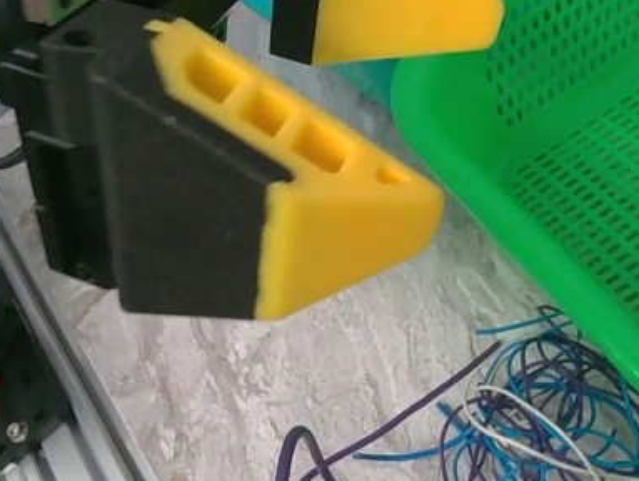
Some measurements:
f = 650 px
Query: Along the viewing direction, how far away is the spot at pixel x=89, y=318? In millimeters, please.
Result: 450
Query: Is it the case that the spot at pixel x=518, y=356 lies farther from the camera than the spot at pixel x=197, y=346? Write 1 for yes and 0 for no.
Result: 0
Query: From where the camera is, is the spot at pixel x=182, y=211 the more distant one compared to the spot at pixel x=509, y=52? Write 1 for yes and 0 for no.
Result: 0
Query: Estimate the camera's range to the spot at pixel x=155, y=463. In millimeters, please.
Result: 372
